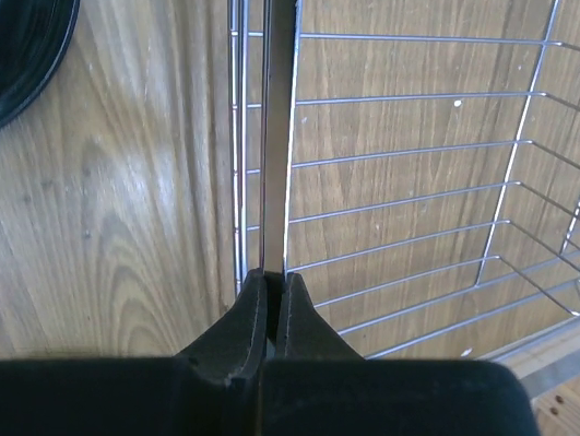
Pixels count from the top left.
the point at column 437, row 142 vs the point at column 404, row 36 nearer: the point at column 404, row 36
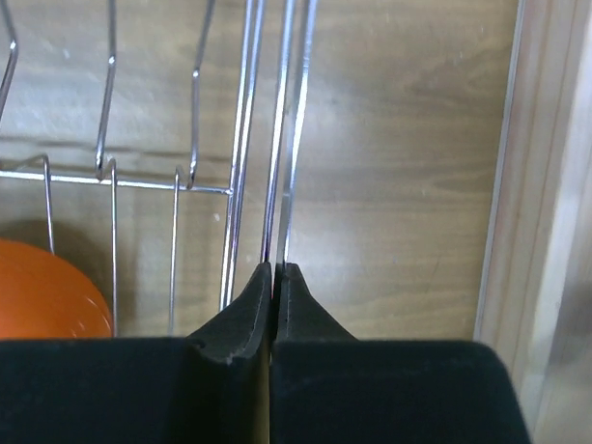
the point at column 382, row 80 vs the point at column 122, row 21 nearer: the point at column 122, row 21
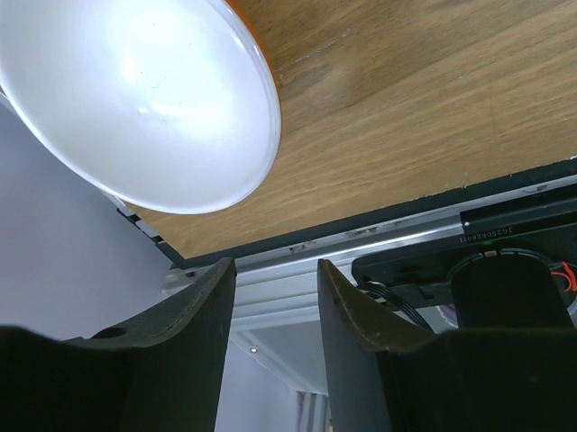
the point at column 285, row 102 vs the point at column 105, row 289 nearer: the point at column 285, row 102
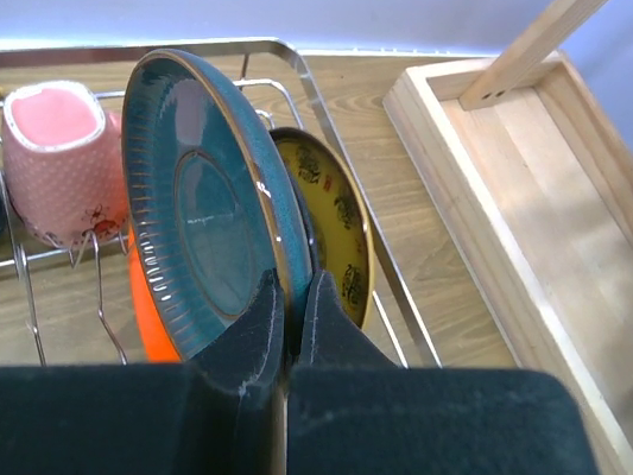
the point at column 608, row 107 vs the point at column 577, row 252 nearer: the point at column 577, row 252
